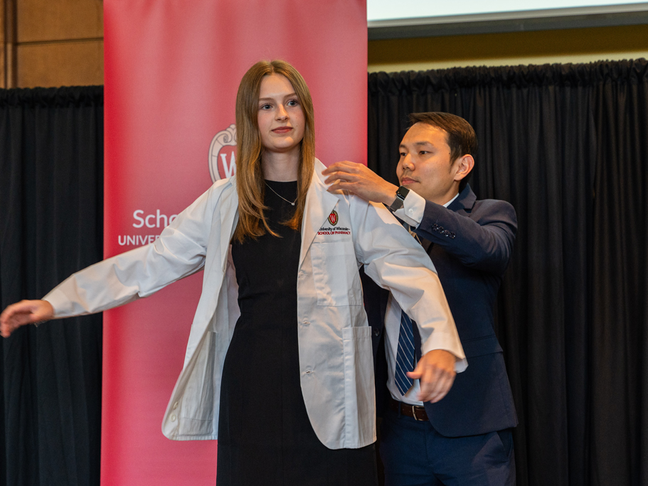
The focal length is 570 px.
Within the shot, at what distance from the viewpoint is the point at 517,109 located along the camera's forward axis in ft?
9.60

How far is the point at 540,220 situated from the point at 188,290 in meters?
1.78

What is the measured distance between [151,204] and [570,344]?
214cm

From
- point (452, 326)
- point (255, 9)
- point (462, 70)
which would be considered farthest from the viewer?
point (462, 70)

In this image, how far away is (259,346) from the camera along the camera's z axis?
1524 mm

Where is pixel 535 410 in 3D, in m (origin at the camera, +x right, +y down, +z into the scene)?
(1.06, 0.84, 2.81)

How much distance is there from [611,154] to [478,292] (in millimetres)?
1453

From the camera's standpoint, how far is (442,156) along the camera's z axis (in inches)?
81.0

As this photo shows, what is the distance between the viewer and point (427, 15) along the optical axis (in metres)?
3.03

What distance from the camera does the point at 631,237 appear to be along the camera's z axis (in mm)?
2807

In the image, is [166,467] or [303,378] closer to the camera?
[303,378]

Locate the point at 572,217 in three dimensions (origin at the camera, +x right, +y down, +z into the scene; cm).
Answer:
(127, -13, 287)

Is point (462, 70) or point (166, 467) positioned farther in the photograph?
point (462, 70)

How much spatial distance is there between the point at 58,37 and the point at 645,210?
11.5ft

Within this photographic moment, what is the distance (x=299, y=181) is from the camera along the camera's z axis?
1658 millimetres

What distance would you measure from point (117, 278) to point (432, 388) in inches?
39.9

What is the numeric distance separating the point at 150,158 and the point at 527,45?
211 centimetres

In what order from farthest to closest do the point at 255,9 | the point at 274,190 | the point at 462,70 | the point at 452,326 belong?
the point at 462,70
the point at 255,9
the point at 274,190
the point at 452,326

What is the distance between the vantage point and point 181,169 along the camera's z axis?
8.13 ft

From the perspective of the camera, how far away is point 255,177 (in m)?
1.65

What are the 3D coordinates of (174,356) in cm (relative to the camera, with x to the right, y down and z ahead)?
(-65, 49, 249)

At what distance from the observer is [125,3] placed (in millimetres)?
2491

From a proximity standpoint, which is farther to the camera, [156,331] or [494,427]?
[156,331]
